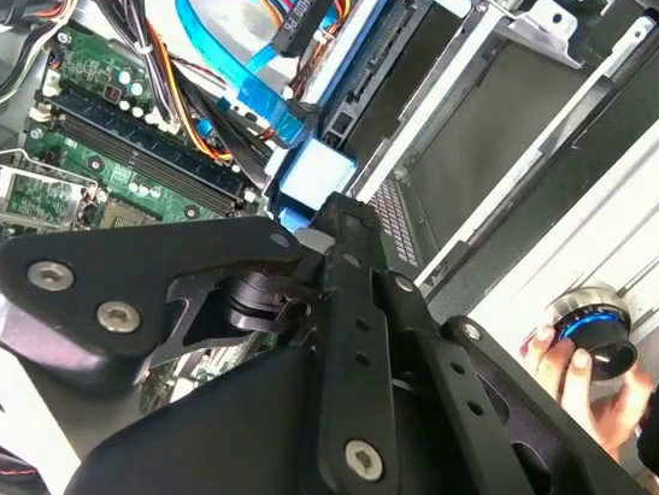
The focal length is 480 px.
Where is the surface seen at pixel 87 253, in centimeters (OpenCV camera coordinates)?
(-4.0, 0.1, 7.7)

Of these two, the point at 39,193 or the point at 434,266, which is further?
the point at 39,193

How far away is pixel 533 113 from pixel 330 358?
0.184m

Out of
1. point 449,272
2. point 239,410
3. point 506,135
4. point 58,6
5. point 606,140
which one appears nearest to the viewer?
point 239,410

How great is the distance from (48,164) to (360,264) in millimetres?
296

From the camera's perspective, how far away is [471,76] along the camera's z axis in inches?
12.74

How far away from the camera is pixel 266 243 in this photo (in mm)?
108

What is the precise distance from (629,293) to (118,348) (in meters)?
0.463

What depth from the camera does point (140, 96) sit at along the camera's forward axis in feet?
1.029

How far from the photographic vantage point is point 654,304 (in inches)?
16.89

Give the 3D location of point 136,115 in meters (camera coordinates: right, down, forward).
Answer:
(-0.127, -0.087, 0.311)

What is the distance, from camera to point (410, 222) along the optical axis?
0.294m

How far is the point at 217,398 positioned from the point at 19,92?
34.7 cm

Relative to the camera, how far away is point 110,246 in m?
0.081

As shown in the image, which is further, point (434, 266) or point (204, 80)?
point (204, 80)

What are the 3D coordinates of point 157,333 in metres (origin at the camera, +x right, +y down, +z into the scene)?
(-0.026, 0.013, 0.070)

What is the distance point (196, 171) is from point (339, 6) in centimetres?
14.8

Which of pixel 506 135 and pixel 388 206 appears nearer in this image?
pixel 506 135

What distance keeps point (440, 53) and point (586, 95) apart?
0.053 meters

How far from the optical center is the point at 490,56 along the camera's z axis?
31.6 centimetres

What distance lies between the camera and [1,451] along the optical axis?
294 mm

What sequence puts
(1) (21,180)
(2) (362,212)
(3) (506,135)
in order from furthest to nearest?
1. (1) (21,180)
2. (3) (506,135)
3. (2) (362,212)

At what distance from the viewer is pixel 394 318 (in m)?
0.113
